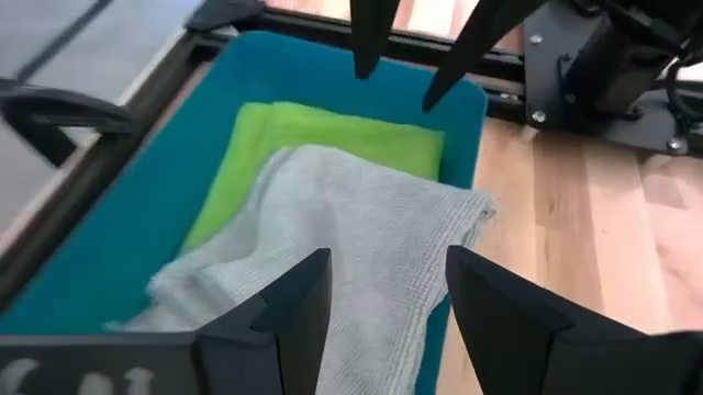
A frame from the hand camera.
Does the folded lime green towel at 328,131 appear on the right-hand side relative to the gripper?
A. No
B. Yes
A
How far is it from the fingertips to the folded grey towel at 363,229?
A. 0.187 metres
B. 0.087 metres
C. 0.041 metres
B
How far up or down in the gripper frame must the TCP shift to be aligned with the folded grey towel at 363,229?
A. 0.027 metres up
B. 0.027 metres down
B
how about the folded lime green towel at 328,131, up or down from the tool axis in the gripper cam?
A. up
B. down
A
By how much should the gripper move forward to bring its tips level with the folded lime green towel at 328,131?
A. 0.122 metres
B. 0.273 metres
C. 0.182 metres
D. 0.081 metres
C
